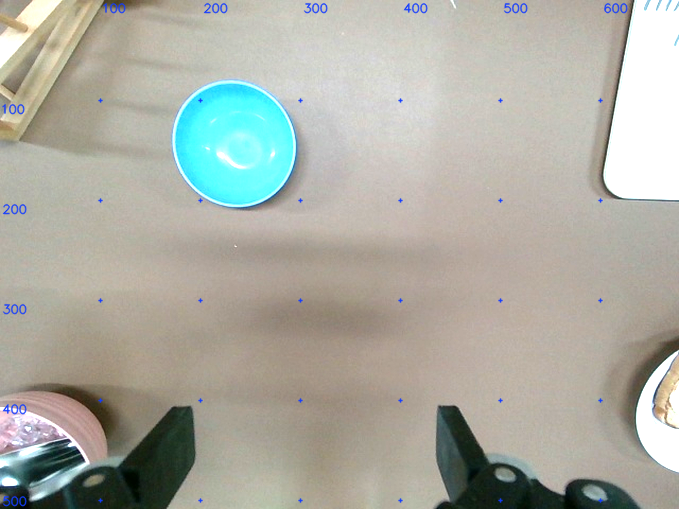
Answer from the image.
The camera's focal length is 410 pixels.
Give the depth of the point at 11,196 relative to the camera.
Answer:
By my estimate, the point at 11,196 is 20 inches from the camera.
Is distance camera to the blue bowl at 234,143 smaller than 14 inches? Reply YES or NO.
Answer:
NO
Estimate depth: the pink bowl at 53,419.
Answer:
The pink bowl at 53,419 lies at roughly 19 inches from the camera.
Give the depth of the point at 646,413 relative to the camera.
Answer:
The point at 646,413 has a depth from the camera of 23 inches.
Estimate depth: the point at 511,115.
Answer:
Along the camera's viewing axis, the point at 511,115 is 20 inches out.
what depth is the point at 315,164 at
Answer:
The estimated depth of the point at 315,164 from the camera is 20 inches.
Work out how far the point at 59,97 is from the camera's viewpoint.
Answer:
In camera coordinates, the point at 59,97 has a depth of 19 inches.
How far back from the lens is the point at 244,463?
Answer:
Seen from the camera, the point at 244,463 lies at a depth of 24 inches.
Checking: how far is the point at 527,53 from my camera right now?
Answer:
The camera is separated from the point at 527,53 by 19 inches.
